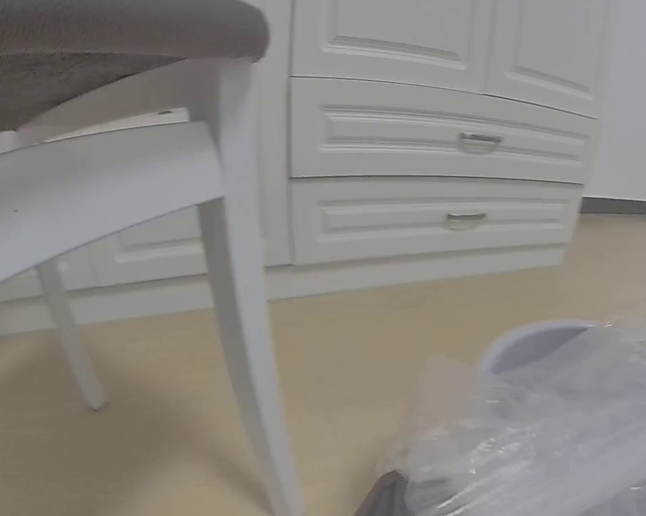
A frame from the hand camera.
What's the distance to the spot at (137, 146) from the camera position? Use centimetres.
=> 13.8cm
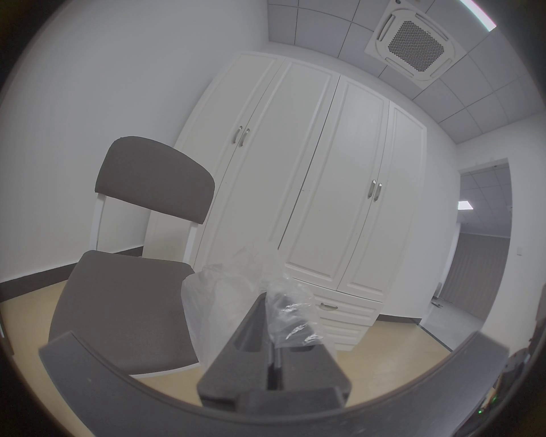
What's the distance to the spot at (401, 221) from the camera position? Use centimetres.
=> 72.2cm
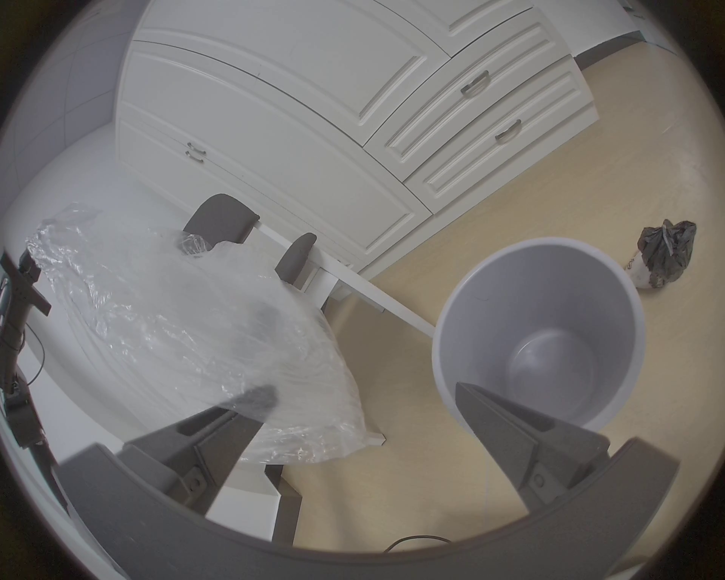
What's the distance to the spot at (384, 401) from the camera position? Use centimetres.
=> 55.1cm
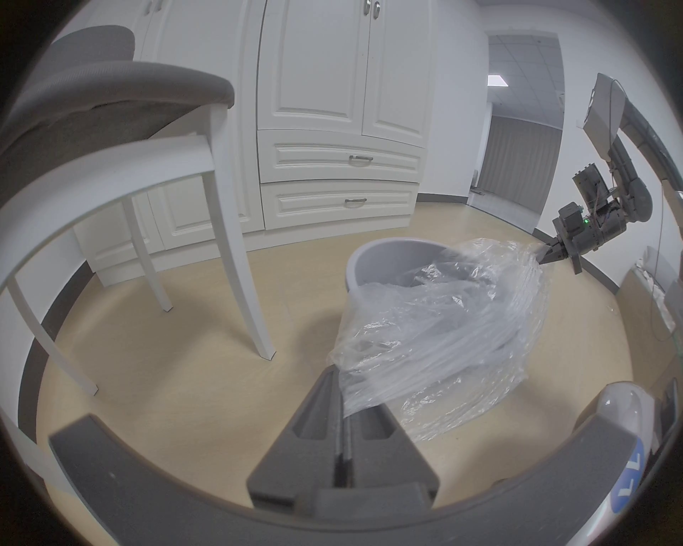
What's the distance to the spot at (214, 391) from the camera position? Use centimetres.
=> 27.1cm
